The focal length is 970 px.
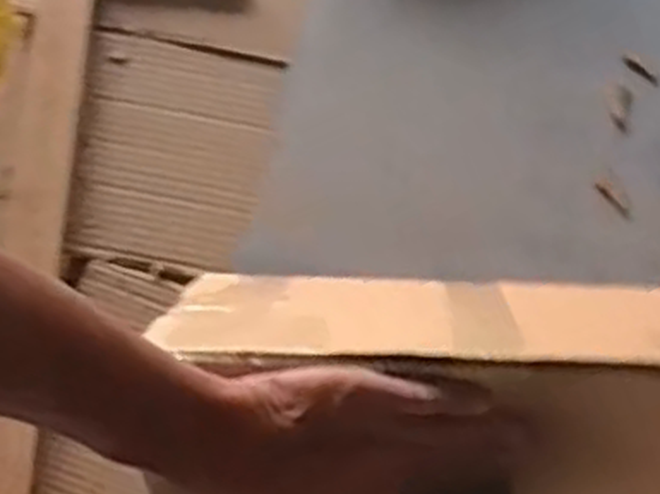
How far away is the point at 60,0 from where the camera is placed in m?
0.859

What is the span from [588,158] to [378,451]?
361mm

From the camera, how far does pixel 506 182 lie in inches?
31.14

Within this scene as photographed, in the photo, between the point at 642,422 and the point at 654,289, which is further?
the point at 654,289

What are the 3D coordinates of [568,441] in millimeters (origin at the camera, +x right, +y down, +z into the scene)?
(138, 113, 551)

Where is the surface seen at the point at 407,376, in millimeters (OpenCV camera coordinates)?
(44, 73, 543)

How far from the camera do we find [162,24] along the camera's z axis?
2.808ft

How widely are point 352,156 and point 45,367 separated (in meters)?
0.408

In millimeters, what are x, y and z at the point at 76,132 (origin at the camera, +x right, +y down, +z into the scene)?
(-209, -95, 825)

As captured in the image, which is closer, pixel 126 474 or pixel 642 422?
pixel 642 422

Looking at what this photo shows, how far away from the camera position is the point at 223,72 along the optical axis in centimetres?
83.5

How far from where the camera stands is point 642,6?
0.814m

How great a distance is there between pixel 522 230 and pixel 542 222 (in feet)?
0.062

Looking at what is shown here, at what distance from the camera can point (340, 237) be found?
2.554 ft

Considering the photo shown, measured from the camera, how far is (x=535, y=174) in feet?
2.597

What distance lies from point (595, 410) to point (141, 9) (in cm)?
53.7

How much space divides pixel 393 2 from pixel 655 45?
0.228 m

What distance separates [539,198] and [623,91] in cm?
11.9

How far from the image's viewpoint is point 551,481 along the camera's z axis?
1.840ft

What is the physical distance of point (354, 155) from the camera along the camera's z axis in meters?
0.794
